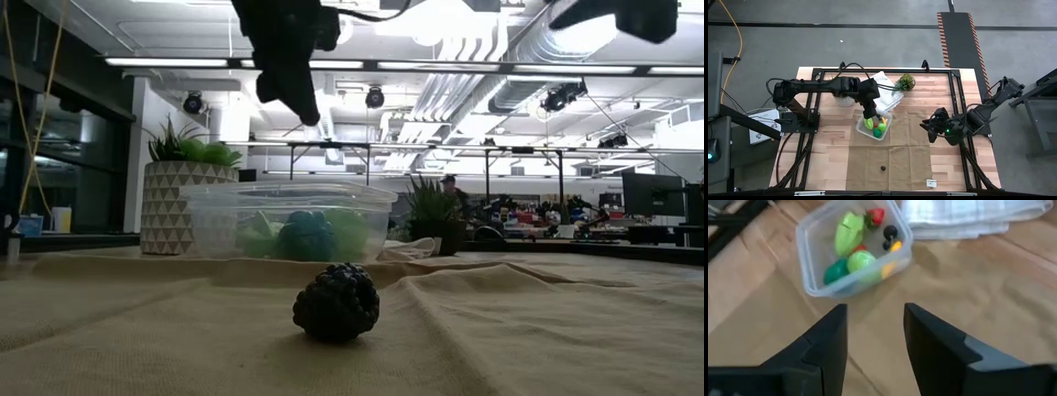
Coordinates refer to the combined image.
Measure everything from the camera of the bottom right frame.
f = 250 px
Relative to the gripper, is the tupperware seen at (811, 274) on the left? yes
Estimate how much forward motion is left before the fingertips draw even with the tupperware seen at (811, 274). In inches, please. 10.5 inches
